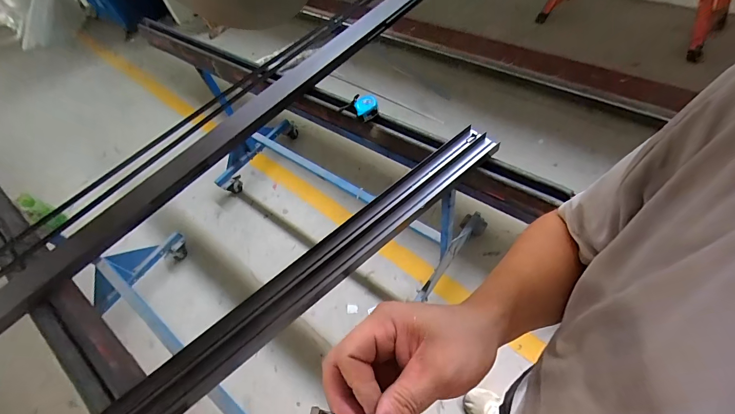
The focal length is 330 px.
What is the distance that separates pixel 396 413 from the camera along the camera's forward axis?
219 mm

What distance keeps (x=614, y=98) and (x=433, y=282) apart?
4.371 feet

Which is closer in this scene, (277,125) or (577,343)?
(577,343)

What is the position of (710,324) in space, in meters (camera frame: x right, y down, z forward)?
(0.189, 0.065, 0.185)

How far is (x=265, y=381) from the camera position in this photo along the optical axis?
1.416 meters

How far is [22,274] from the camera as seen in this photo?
90.5cm

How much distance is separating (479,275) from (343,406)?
1476mm

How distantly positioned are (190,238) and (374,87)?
1699 millimetres

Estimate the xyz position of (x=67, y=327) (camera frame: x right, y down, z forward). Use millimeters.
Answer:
(-704, 284, 783)

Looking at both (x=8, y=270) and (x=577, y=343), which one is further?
(x=8, y=270)

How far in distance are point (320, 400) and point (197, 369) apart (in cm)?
97.9

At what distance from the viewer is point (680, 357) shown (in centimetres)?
19.8

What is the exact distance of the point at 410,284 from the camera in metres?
1.704

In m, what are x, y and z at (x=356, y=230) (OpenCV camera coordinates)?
(-0.025, 0.055, 0.764)

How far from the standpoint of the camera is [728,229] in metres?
0.191

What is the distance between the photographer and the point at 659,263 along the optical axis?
0.228 m

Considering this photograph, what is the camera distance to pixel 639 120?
1681 millimetres

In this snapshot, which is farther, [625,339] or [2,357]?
[2,357]

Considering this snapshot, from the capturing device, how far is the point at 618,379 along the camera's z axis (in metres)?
0.247

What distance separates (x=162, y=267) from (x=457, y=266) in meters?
1.526

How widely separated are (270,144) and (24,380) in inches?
68.52

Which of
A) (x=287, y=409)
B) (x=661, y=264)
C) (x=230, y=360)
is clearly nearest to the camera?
(x=661, y=264)

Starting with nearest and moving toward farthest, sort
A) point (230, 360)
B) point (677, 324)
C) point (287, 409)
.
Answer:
point (677, 324), point (230, 360), point (287, 409)
